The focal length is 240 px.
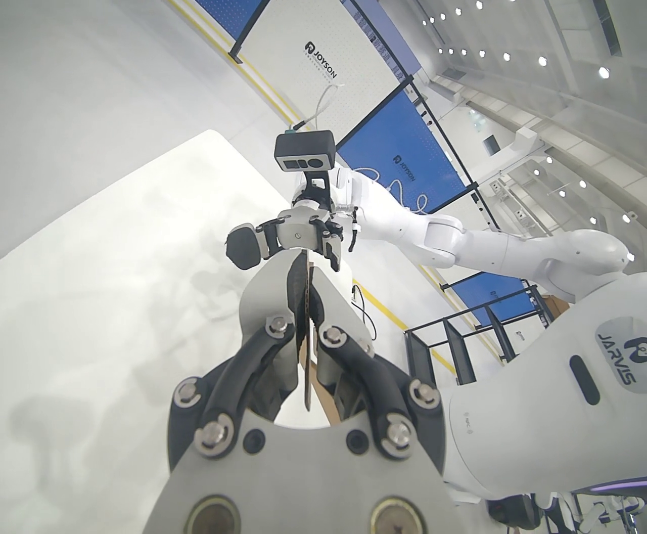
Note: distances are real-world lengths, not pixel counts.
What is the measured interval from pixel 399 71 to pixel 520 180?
4.447 m

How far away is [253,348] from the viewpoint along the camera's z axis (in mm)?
80

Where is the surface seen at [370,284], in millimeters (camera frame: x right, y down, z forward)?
(577, 127, 2270)

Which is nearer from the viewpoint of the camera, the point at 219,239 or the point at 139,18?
the point at 219,239

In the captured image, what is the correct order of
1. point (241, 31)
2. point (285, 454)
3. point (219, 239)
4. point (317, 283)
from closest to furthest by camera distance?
point (285, 454), point (317, 283), point (219, 239), point (241, 31)

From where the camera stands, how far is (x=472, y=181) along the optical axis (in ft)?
8.944

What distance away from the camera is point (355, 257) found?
7.669 ft

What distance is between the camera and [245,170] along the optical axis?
630 mm

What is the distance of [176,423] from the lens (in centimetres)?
6.3

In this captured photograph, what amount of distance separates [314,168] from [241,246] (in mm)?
131

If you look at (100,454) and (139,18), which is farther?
(139,18)

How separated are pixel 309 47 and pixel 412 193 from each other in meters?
1.901

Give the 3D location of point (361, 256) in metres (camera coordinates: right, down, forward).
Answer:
(0.527, -0.152, 2.434)

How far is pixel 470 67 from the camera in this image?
4.914 metres

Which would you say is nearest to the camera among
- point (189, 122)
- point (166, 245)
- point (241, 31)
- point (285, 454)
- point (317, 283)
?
point (285, 454)

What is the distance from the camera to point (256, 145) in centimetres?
194.1

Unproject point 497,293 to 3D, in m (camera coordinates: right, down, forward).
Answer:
(2.696, 0.317, 3.369)

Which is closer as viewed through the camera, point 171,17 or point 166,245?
point 166,245

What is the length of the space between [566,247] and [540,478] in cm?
40.1

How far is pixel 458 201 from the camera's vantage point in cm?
296.5

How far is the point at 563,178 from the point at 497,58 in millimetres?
2654

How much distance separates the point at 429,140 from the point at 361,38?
1.161 m

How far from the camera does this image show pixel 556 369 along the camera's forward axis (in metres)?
0.338
